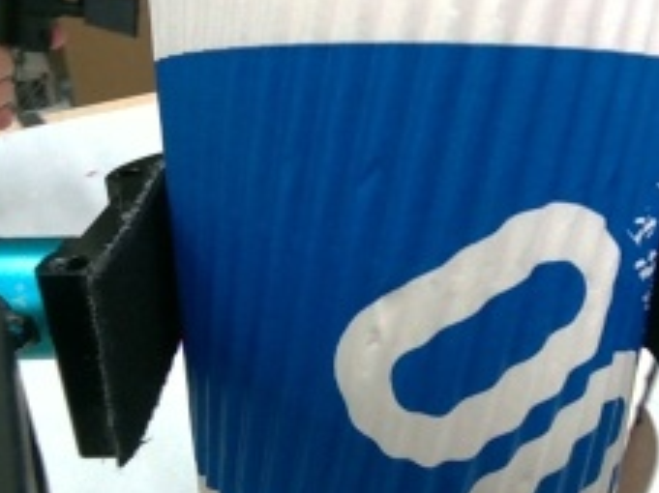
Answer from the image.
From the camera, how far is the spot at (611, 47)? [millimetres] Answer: About 62 mm.
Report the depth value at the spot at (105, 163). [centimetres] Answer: About 51.4 cm.
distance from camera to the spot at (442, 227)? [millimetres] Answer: The depth is 65 mm.
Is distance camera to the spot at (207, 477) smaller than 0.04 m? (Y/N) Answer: N
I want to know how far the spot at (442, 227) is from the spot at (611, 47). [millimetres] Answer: About 25 mm apart.
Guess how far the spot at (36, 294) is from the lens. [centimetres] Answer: Close to 8.3 cm.
